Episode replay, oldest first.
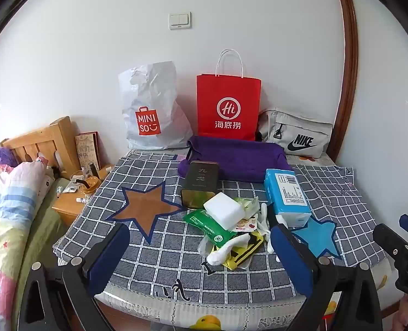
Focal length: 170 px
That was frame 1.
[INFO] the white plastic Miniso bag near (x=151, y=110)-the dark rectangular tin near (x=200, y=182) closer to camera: the dark rectangular tin
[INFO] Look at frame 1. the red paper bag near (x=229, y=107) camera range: 0.583 m
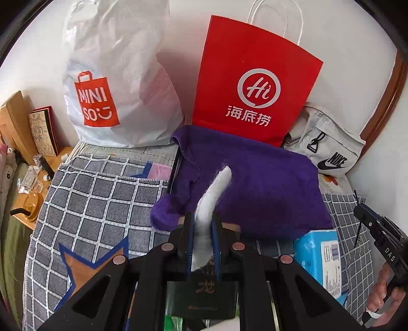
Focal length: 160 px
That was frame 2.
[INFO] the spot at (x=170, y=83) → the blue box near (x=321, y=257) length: 0.398 m
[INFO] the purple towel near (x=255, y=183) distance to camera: 0.306 m
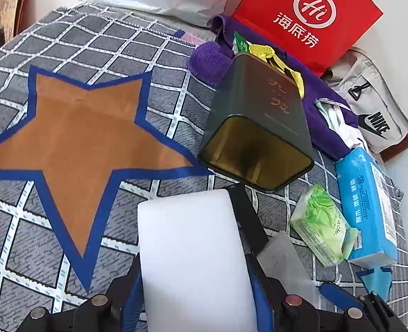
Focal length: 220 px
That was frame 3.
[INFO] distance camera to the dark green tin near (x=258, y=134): 0.145 m
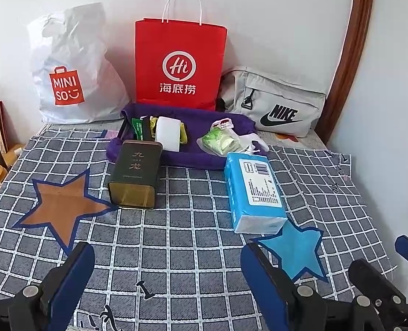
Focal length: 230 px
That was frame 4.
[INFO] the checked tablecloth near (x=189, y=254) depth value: 0.333 m
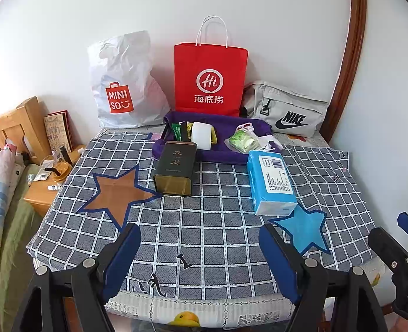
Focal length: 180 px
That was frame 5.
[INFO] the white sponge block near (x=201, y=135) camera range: 0.485 m
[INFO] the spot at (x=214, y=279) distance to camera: 0.270 m
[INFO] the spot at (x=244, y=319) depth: 0.218 m
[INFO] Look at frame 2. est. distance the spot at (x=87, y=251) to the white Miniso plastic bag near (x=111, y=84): 0.245 m
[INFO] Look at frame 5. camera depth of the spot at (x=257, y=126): 0.616 m
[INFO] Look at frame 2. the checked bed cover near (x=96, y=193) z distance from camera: 0.231 m
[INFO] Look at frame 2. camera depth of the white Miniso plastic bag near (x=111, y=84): 0.161 m
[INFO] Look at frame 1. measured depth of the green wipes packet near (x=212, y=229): 0.318 m
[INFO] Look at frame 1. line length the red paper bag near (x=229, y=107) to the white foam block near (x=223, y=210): 0.407 m
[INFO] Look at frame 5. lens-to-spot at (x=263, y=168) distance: 0.403 m
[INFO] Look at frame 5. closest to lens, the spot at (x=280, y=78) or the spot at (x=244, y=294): the spot at (x=244, y=294)
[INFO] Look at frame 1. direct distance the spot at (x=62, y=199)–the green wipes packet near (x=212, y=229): 0.768 m
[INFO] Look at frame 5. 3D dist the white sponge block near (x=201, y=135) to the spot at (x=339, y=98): 0.704 m
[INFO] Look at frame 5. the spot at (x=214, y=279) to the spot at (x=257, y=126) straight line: 0.510 m
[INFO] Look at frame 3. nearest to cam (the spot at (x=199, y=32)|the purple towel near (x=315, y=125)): the purple towel near (x=315, y=125)
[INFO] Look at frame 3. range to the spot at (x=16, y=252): 0.085 m
